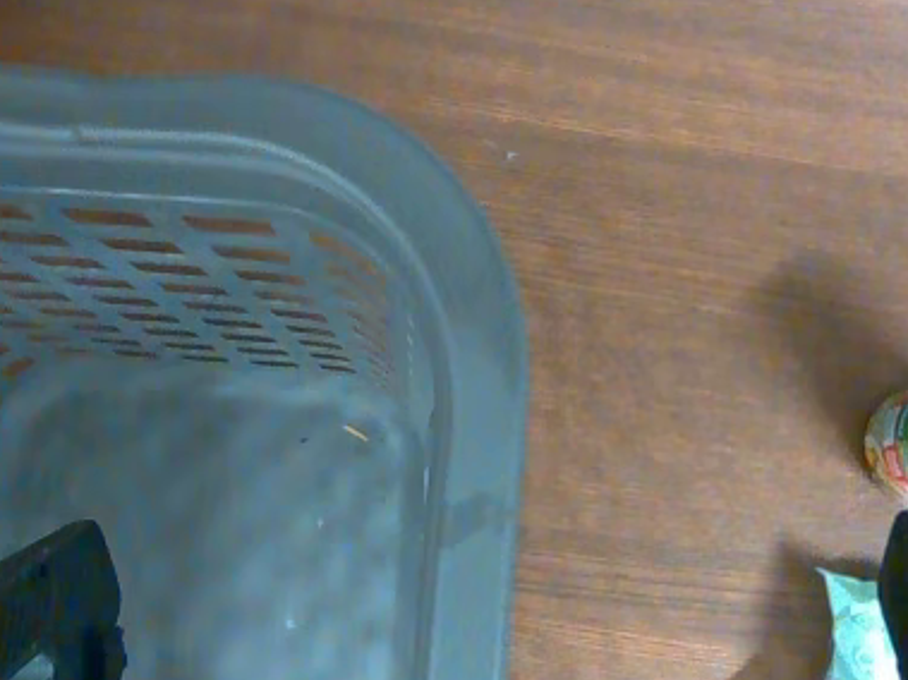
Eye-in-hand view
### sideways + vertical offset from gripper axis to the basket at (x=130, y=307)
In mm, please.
left 149; down 72

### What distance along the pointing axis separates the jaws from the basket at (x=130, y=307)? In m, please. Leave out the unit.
0.203

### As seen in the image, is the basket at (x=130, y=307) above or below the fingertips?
above

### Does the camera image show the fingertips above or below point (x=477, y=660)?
above

